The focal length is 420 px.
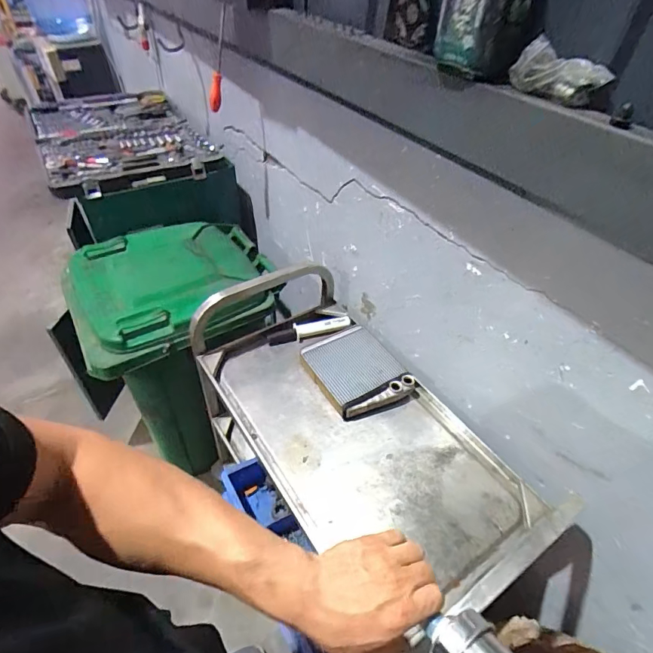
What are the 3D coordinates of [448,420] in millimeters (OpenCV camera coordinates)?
(275, 214, 956)

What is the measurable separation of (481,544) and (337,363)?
0.47 meters

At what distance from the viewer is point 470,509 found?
0.80 metres

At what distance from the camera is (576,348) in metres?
0.67

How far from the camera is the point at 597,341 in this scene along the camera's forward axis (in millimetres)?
639

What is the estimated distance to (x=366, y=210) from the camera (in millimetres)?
992

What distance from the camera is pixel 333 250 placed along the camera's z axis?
3.880 feet

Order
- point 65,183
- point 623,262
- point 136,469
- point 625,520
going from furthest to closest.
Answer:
point 65,183
point 625,520
point 623,262
point 136,469

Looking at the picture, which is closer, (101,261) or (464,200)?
(464,200)

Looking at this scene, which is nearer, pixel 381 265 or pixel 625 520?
pixel 625 520

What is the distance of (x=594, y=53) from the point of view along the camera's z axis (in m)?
0.50

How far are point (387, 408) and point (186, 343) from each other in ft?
1.69

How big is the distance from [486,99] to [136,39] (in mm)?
1892

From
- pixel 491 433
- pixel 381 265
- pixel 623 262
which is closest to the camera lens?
pixel 623 262

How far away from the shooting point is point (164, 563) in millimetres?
341

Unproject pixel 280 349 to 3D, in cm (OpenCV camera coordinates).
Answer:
(-12.0, 6.0, 107.7)

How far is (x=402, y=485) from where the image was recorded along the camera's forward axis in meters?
0.82

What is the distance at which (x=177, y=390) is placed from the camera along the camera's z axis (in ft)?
3.73

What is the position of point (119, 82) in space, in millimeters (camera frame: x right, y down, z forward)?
(-1109, -1301, 2257)

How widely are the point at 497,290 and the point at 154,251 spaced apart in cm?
97.6

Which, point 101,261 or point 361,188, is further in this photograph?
point 101,261

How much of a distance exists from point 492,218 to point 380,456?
1.652ft

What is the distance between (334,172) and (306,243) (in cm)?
26.2
